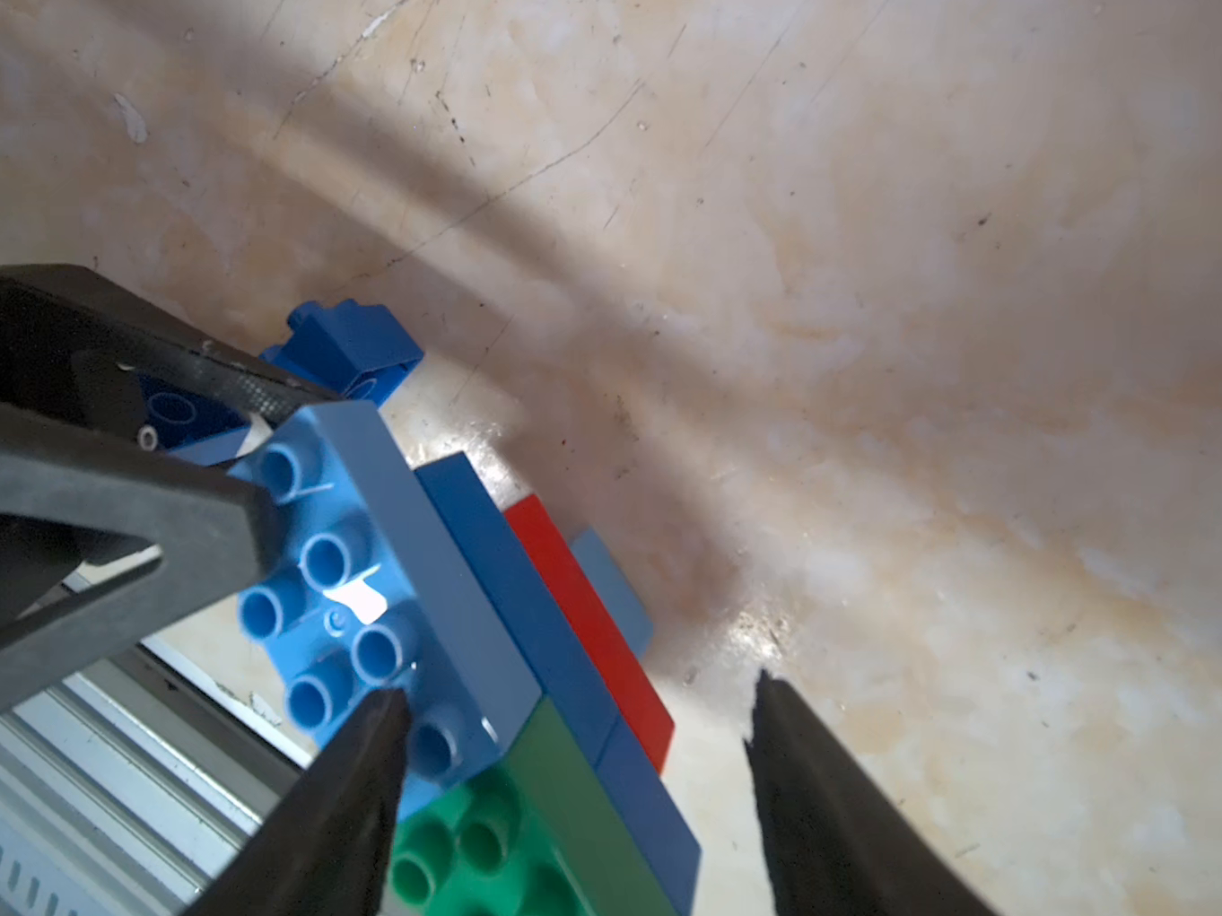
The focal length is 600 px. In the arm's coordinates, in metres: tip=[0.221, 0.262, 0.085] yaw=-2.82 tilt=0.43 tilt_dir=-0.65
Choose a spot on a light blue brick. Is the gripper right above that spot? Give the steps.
Light blue brick: pixel (366, 536)
Going straight down, the gripper lands at: (646, 551)
Error right in the image ≈ -0.038 m
Error up in the image ≈ 0.025 m
Image right, in the arm's axes = (cos(yaw), sin(yaw)) = (cos(-2.82), sin(-2.82)) = (-0.949, -0.316)
Image up, in the arm's axes = (-sin(yaw), cos(yaw)) = (0.316, -0.949)
Move = error right * image right + error up * image up = -0.038 * (-0.949, -0.316) + 0.025 * (0.316, -0.949) = (0.044, -0.012) m
New position = tip + move = (0.221, 0.262) + (0.044, -0.012) = (0.265, 0.250) m
Length of the move = sqrt(0.044^2 + (-0.012)^2) = 0.046 m
Lined up (within 0.02 m)? 0.046 >= 0.02, so no
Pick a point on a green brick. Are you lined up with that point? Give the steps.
Green brick: pixel (516, 858)
Going straight down, the gripper lands at: (646, 551)
Error right in the image ≈ -0.009 m
Error up in the image ≈ -0.020 m
Image right, in the arm's axes = (cos(yaw), sin(yaw)) = (cos(-2.82), sin(-2.82)) = (-0.949, -0.316)
Image up, in the arm's axes = (-sin(yaw), cos(yaw)) = (0.316, -0.949)
Move = error right * image right + error up * image up = -0.009 * (-0.949, -0.316) + (-0.020) * (0.316, -0.949) = (0.002, 0.022) m
New position = tip + move = (0.221, 0.262) + (0.002, 0.022) = (0.223, 0.284) m
Length of the move = sqrt(0.002^2 + 0.022^2) = 0.022 m
Lined up (within 0.02 m)? 0.022 >= 0.02, so no
